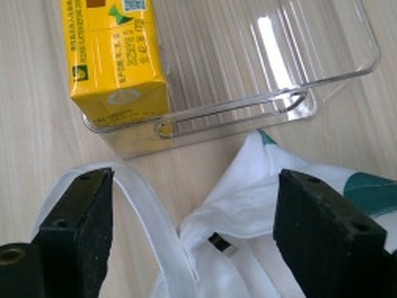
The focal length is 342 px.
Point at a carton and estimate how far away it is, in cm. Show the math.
Pixel: (115, 46)
Opposite edges: (68, 55), (157, 45)
Apparent span = √((157 - 68)² + (55 - 45)²) = 90 px
Actual span ≈ 3.7 cm
Depth = focal length · actual span / apparent span = 342 · 3.7 / 90 = 14.1 cm
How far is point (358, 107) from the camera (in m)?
0.246
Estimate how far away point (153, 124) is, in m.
0.179
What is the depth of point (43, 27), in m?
0.272
